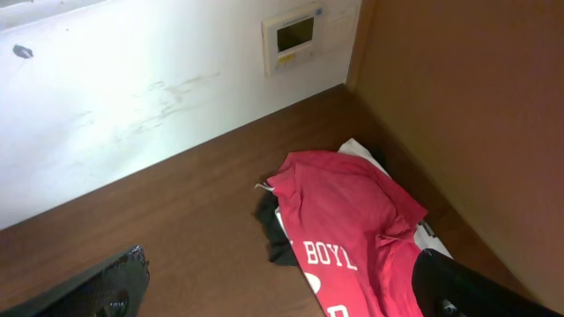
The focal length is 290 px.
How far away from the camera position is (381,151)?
67.6 cm

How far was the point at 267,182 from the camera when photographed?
0.64 m

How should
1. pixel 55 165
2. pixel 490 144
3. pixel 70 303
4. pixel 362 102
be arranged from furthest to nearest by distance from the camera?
1. pixel 362 102
2. pixel 55 165
3. pixel 490 144
4. pixel 70 303

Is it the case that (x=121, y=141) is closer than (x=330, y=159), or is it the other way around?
(x=121, y=141)

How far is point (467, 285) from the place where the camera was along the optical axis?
0.226 feet

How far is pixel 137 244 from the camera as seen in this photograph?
1.881 ft

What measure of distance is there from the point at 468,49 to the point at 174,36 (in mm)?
474

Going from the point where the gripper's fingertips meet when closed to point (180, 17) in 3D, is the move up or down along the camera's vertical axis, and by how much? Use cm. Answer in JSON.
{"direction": "up", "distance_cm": 24.8}

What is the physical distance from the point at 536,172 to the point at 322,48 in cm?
44.8

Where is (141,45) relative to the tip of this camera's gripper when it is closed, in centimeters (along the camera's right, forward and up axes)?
(-21.1, 34.0, 20.7)

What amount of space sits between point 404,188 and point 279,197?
0.28m

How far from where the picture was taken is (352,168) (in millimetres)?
628

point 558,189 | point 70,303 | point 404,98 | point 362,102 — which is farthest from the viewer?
point 362,102

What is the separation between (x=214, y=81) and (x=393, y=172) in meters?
0.44

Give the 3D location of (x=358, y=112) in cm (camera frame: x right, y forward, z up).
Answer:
(20.3, 73.9, 11.8)

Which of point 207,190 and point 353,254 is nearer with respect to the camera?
point 353,254

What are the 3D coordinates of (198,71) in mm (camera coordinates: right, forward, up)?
(-149, 526, 159)

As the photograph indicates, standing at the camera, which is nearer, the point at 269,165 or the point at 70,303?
the point at 70,303

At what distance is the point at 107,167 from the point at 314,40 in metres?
0.51

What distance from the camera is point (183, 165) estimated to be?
2.177 feet

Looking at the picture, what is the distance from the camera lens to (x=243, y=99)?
2.120 ft

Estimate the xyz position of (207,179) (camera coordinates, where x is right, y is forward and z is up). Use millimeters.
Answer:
(-162, 646, -48)

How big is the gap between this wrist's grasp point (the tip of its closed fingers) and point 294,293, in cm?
48.0

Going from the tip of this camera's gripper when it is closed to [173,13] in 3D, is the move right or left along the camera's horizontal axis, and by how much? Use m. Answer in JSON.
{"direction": "left", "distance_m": 0.157}

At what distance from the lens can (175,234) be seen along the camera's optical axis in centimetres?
58.2

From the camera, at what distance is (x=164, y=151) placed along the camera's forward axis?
0.65 m

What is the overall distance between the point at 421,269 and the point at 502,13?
47.1 cm
